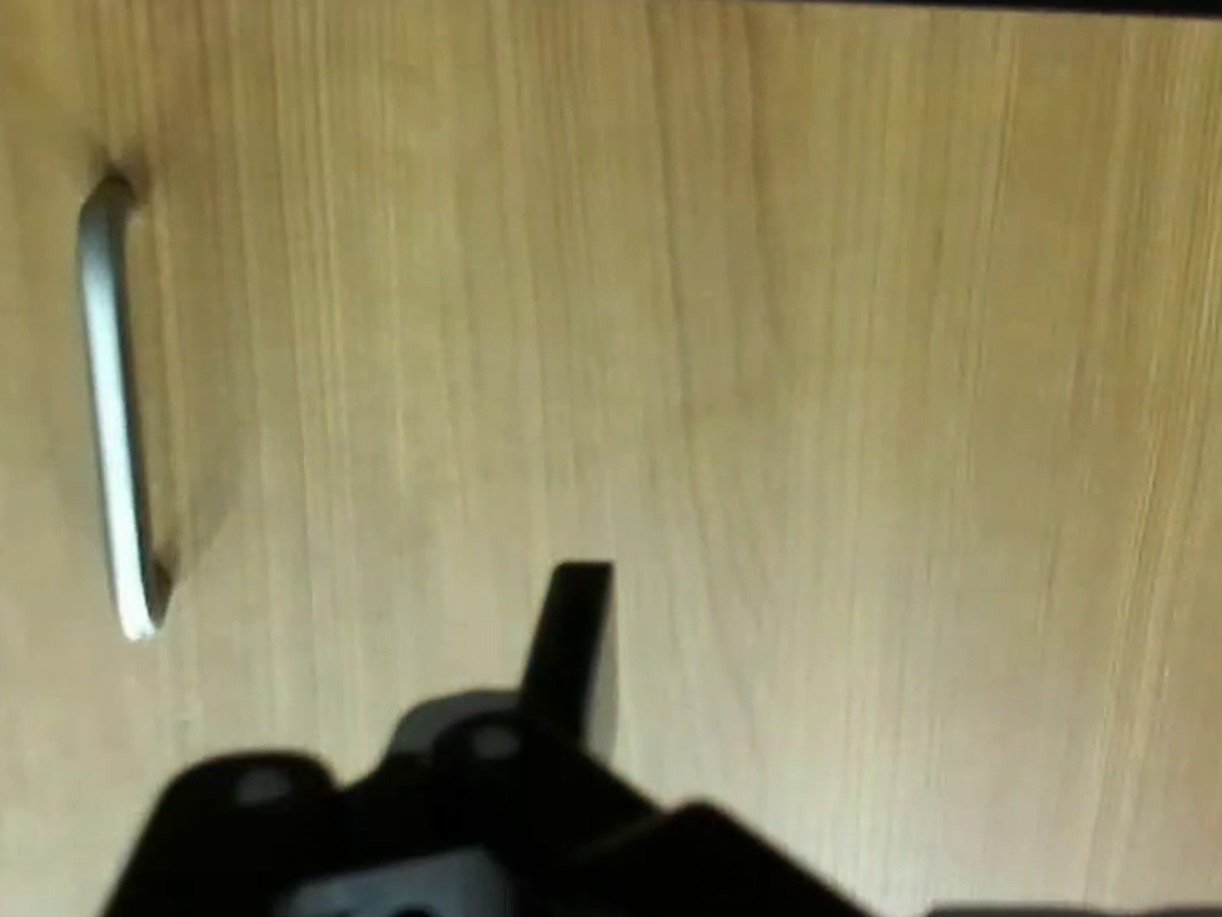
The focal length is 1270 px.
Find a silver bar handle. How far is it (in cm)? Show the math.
Location: (139, 577)
Opposite edges: (101, 182), (142, 639)
Span in pixels = √((142 − 101)² + (639 − 182)²) = 459 px
Real span ≈ 10.5 cm
Depth = focal length × real span / span in pixels = 1270 × 10.5 / 459 = 29.1 cm
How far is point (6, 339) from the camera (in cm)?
29.6
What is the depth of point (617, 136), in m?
0.322
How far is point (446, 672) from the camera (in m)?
0.353
